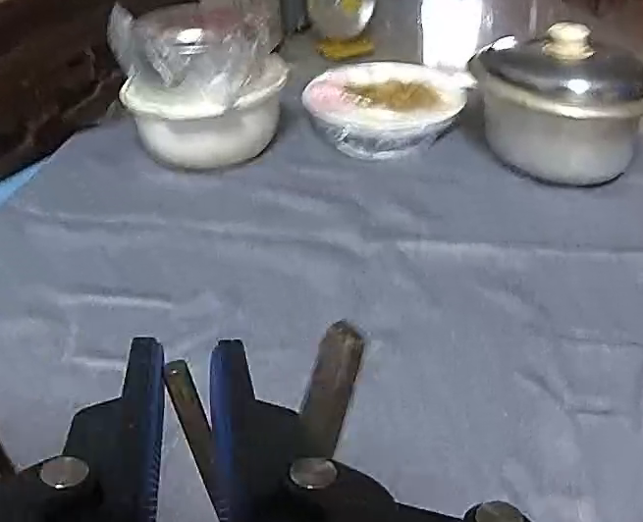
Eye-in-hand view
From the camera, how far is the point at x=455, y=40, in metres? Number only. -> 2.962
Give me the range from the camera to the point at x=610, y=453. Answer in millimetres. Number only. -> 341
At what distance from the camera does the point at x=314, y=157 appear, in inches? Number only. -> 25.6
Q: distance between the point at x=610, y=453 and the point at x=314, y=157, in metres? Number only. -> 0.434
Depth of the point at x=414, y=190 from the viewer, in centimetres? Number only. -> 59.0
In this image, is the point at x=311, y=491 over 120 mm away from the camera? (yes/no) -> no
